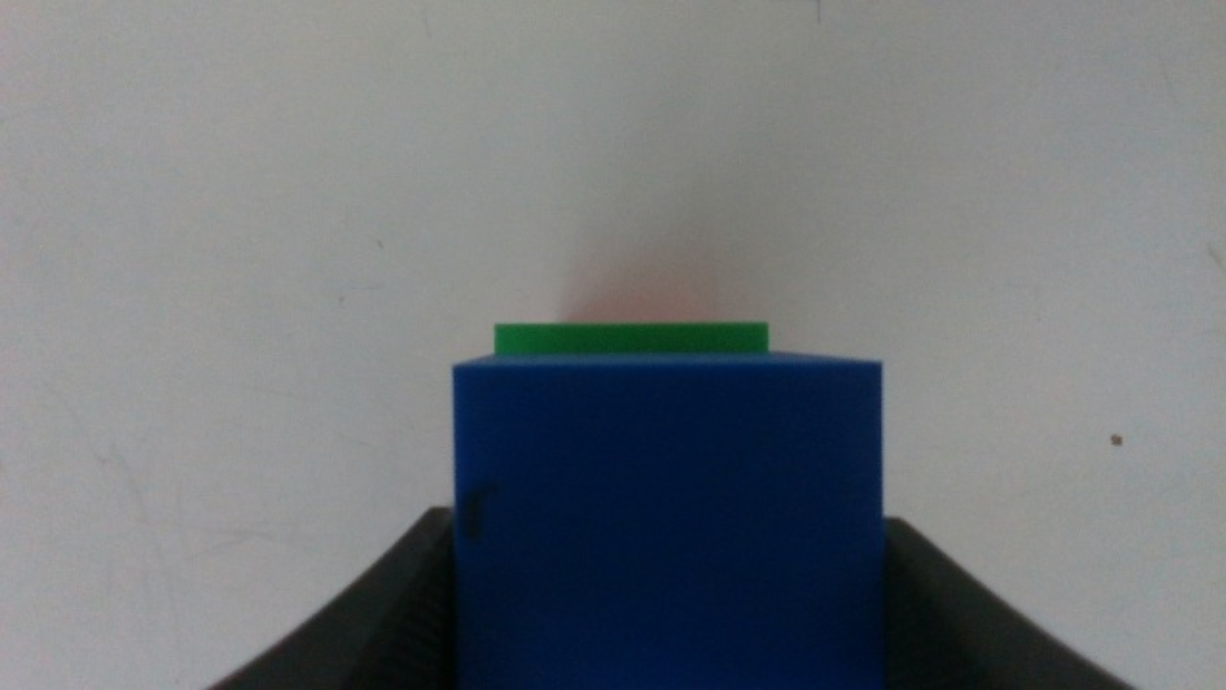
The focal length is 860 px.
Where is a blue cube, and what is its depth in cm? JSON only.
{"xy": [667, 518], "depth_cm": 10.3}
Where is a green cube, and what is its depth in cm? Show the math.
Pixel: (629, 338)
Endpoints: (495, 339), (769, 339)
Size in the image = 769 - 495 = 274 px
Actual size ≈ 7.9 cm
Distance = focal length * actual size / size in the image = 860 * 7.9 / 274 = 24.8 cm
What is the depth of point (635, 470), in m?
0.103
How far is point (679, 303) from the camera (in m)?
0.253
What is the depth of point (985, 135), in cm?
25.6
